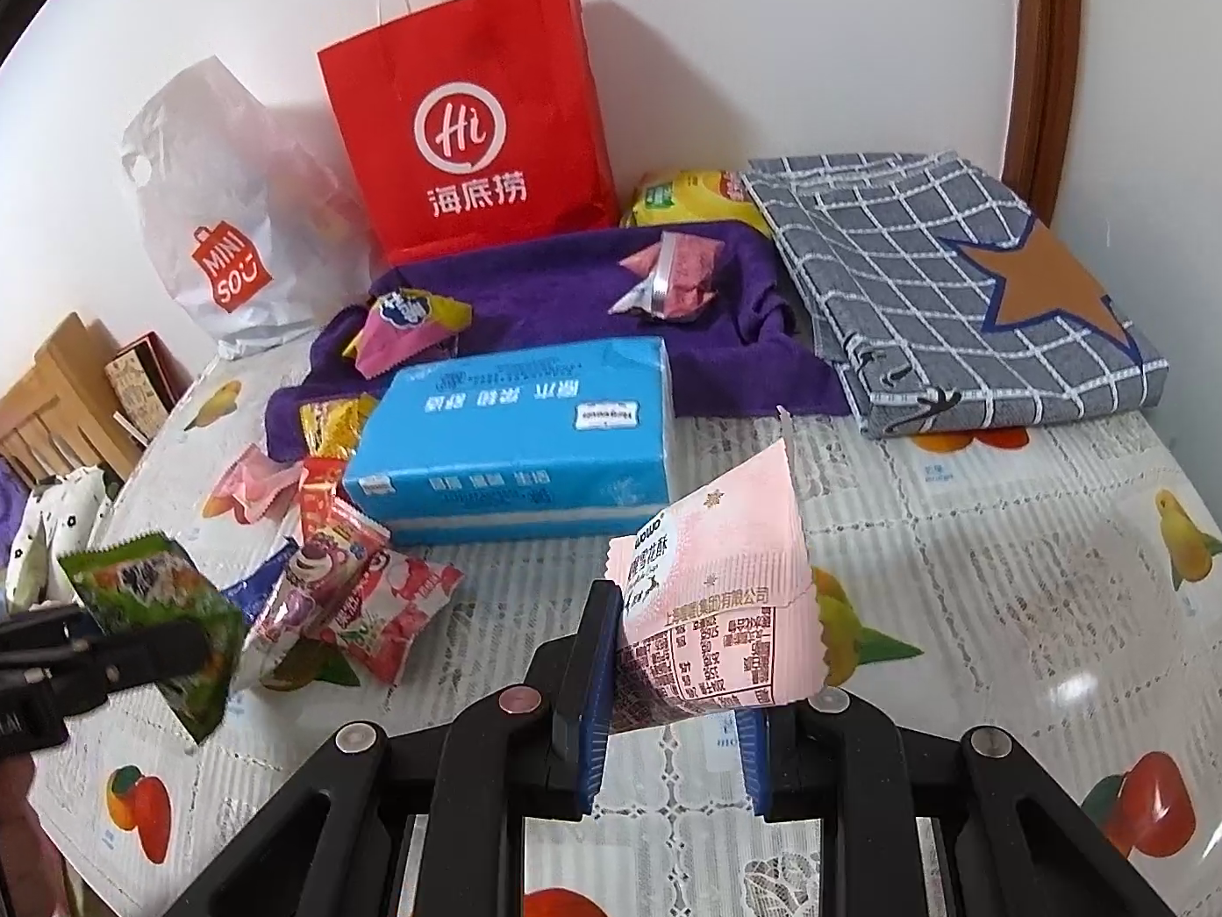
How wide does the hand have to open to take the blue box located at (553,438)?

9.3 centimetres.

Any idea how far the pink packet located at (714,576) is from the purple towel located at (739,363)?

21.6 centimetres.

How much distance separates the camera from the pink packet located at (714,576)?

8.6 centimetres.

